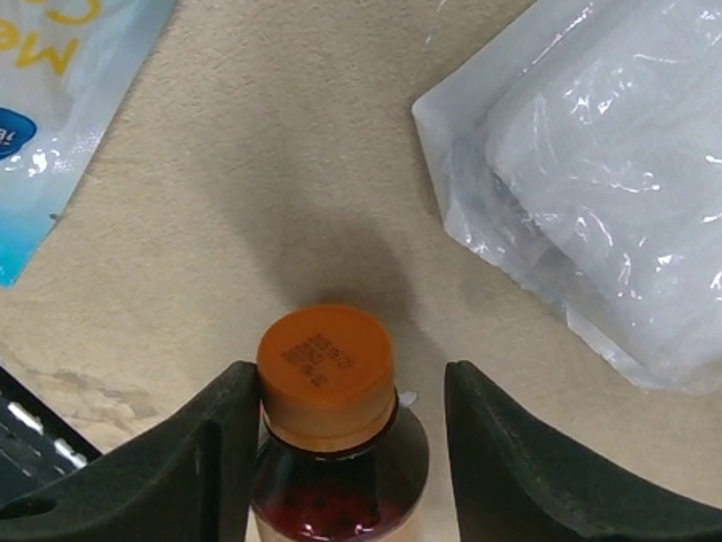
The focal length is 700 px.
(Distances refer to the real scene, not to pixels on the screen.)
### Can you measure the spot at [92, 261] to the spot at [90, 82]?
5.0 centimetres

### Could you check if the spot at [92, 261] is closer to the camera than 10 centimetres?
no

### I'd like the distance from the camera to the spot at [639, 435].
18.8 centimetres

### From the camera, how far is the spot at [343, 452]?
14.5 centimetres

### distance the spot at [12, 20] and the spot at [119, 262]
6.3 centimetres

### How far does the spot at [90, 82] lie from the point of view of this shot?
12.5 centimetres

